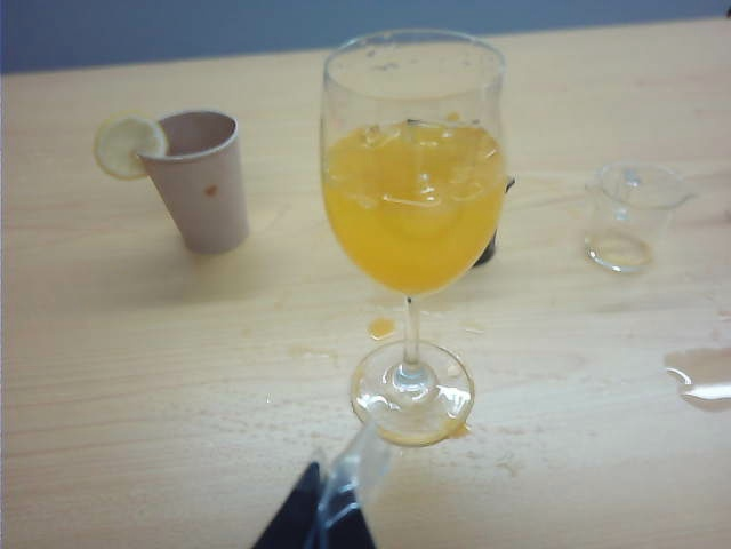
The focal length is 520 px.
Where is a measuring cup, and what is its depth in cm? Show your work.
Position in the image: (635, 199)
Edges: (587, 188), (662, 234)
Size in the image = √((662 − 587)² + (234 − 188)²) = 88 px
Actual size ≈ 7.7 cm
Distance from the camera = focal length × actual size / size in the image = 520 × 7.7 / 88 = 45.5 cm
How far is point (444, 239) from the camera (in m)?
0.195
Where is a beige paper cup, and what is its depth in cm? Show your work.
Position in the image: (199, 183)
Edges: (185, 111), (201, 253)
Size in the image = √((201 − 185)² + (253 − 111)²) = 143 px
Actual size ≈ 11.1 cm
Distance from the camera = focal length × actual size / size in the image = 520 × 11.1 / 143 = 40.4 cm
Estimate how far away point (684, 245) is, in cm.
40.9
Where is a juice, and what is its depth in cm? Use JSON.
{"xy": [415, 189], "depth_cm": 18.9}
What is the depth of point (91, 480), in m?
0.286
